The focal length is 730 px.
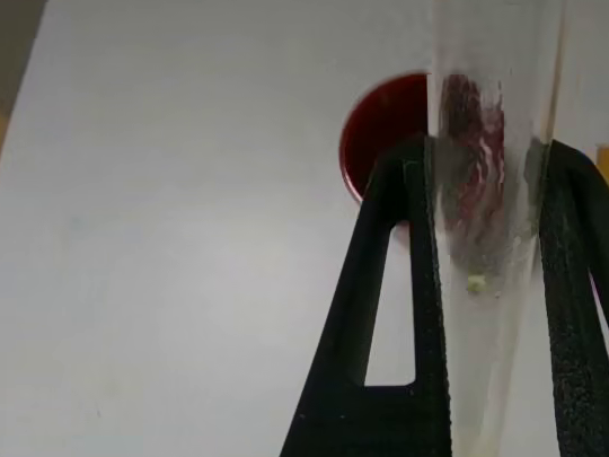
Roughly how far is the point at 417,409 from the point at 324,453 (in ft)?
0.037

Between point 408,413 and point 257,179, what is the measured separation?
402 mm

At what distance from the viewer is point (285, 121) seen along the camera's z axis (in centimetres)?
48.1

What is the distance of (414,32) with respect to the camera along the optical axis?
0.471m

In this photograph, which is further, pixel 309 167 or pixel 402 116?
pixel 309 167

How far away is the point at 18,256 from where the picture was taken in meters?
0.510

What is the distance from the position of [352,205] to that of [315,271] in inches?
1.82

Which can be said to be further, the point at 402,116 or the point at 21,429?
the point at 21,429

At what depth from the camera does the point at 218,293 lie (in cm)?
46.6

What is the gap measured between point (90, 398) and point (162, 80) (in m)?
0.210

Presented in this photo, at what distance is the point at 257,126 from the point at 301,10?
88mm

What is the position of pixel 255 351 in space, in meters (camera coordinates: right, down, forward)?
(-0.027, 0.073, 0.452)

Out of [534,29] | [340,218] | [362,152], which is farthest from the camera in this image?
[340,218]

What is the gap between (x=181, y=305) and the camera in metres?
0.472

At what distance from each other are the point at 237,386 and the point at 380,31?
9.58 inches

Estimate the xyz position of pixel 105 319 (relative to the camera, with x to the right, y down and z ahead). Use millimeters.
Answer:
(-120, 56, 483)

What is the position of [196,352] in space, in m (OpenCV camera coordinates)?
(-0.062, 0.074, 0.462)

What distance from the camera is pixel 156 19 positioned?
1.726ft

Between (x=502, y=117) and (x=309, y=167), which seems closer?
(x=502, y=117)

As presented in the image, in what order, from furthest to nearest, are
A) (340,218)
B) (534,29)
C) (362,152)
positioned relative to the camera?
(340,218)
(362,152)
(534,29)

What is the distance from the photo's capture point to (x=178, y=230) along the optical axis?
0.484 m

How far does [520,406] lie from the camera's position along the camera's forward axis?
0.401 meters

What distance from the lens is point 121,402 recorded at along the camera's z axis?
46.8 cm
